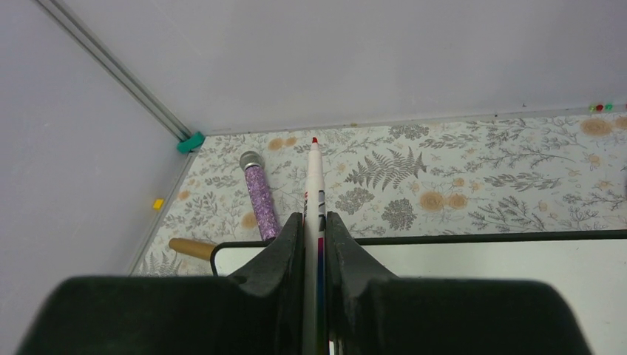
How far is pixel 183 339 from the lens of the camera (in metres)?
0.030

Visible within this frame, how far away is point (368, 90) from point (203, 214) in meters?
0.449

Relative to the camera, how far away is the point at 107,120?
28.57 inches

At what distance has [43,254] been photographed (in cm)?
61.7

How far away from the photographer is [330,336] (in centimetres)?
9.4

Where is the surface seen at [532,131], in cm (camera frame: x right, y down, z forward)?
(37.9, -8.8, 55.5)

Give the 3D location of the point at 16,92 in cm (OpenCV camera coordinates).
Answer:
(-54.4, -16.1, 57.4)

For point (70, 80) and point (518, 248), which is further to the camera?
point (70, 80)

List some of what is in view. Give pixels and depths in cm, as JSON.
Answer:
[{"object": "wooden rod", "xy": [191, 249], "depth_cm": 64.5}, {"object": "purple glitter microphone", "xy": [261, 195], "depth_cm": 64.9}, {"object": "red-tipped marker", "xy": [313, 174], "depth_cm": 16.3}]

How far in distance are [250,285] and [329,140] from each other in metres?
0.655

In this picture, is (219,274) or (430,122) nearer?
(219,274)

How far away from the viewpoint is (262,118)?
2.557 feet

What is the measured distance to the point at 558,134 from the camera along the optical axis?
53.5 centimetres

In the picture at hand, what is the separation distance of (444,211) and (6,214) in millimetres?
767

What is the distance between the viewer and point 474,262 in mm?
267

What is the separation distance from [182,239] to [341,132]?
1.347ft

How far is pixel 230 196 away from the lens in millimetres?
725
